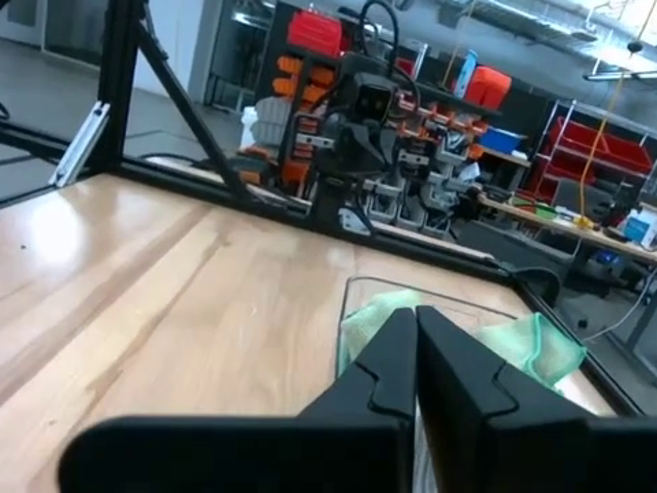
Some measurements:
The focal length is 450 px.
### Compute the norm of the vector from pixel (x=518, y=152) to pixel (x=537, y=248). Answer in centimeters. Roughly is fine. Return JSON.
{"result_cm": 250}

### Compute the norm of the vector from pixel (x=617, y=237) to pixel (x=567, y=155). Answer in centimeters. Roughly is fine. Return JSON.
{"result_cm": 213}

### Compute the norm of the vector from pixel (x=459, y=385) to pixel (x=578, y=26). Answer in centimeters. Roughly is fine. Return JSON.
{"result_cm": 565}

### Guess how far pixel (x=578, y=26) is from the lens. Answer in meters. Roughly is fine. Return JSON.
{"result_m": 4.47}

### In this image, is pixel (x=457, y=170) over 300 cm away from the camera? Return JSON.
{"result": false}

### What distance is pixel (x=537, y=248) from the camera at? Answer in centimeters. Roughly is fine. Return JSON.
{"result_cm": 195}

